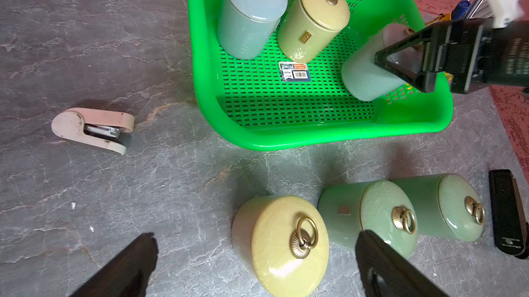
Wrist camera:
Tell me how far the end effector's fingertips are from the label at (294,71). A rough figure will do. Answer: Roughly 12 inches.
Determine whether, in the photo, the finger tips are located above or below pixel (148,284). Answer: Above.
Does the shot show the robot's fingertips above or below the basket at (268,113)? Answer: Below.
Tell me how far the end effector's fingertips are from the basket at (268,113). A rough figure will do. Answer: Roughly 9 inches.
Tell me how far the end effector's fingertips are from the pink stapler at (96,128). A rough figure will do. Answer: Roughly 8 inches.
